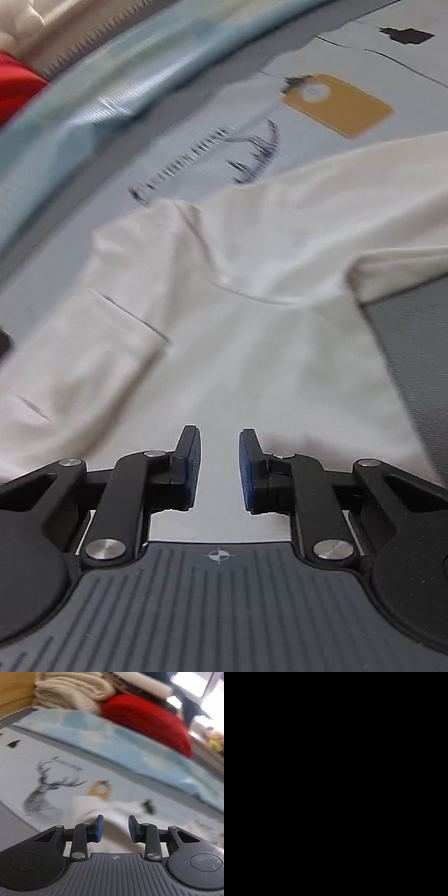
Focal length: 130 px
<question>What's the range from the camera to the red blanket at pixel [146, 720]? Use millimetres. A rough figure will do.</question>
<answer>569 millimeters</answer>
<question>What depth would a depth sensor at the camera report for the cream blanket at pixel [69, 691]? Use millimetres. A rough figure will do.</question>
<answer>555 millimeters</answer>
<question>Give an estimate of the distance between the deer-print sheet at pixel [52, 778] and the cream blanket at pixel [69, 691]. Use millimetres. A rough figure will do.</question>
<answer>535 millimeters</answer>
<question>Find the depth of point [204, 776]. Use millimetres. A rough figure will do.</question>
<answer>642 millimeters</answer>
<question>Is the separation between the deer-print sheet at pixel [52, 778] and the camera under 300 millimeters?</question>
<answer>No</answer>
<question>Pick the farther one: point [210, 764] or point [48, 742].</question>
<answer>Point [210, 764]</answer>
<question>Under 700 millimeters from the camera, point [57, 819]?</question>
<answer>Yes</answer>
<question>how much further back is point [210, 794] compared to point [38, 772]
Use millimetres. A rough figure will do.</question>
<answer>203 millimeters</answer>
